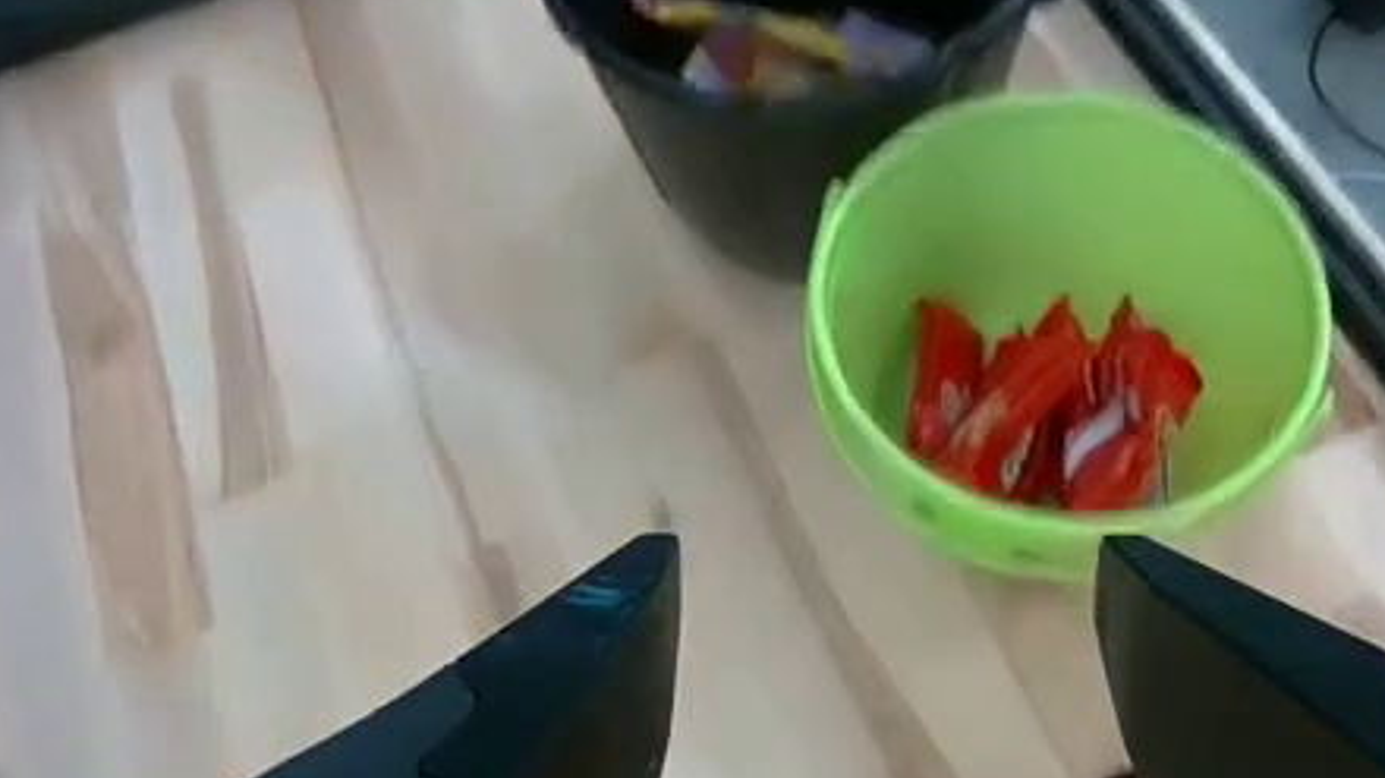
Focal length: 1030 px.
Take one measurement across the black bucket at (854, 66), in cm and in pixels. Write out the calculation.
Physical span ≈ 13.3 cm
Edges: (593, 66), (1011, 66)
Span in pixels = 1011 - 593 = 418 px
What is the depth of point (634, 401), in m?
0.419
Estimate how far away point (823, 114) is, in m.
0.306
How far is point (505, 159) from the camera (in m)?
0.473
